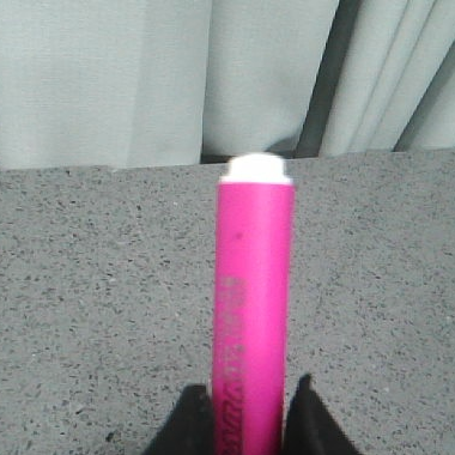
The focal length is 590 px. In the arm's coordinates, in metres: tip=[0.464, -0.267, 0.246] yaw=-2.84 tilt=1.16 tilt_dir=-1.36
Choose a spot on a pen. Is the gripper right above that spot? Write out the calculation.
Pen: at (252, 347)
Where the gripper would land: (250, 431)
Gap right in the picture ≈ -0.006 m
Gap up in the picture ≈ 0.002 m
Picture right, in the arm's axes = (cos(yaw), sin(yaw)) = (cos(-2.84), sin(-2.84)) = (-0.955, -0.297)
Picture up, in the arm's axes = (-sin(yaw), cos(yaw)) = (0.297, -0.955)
Move = gap right × picture right + gap up × picture up = -0.006 × (-0.955, -0.297) + 0.002 × (0.297, -0.955) = (0.006, 0.000) m
New position = tip + move = (0.464, -0.267) + (0.006, 0.000) = (0.470, -0.267) m
Length of the move = √(0.006² + 0.000²) = 0.006 m
Lined up (within 0.02 m)? 0.006 < 0.02, so yes
